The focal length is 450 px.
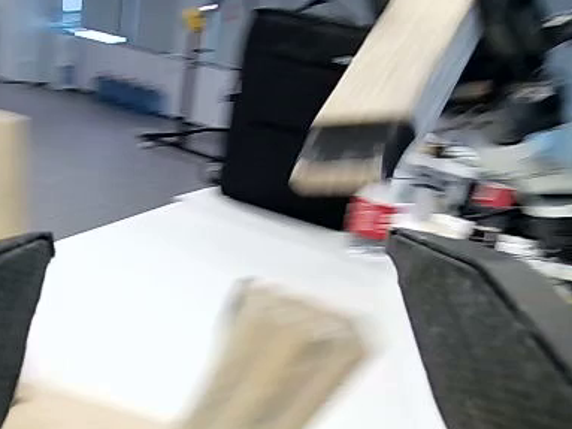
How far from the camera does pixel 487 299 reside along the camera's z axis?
6.6 centimetres

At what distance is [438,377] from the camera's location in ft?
0.260

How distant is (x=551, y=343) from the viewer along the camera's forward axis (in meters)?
0.056

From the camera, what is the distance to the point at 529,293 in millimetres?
64

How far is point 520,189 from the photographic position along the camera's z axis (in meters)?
0.366

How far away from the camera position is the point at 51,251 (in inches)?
3.64

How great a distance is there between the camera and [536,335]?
2.28 inches

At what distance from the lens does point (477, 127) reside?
329 millimetres

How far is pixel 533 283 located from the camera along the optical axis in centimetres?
6.7
